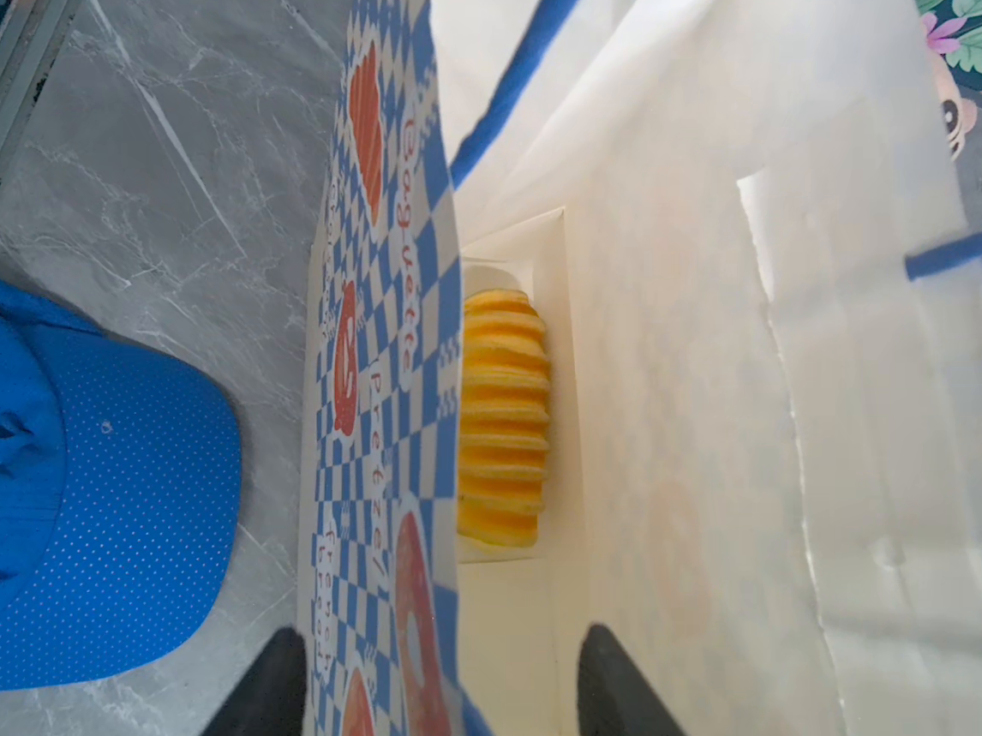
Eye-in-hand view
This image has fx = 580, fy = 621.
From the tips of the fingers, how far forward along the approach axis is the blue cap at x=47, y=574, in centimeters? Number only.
13.9
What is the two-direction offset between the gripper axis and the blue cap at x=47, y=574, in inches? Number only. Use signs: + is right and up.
-7.4, -5.2
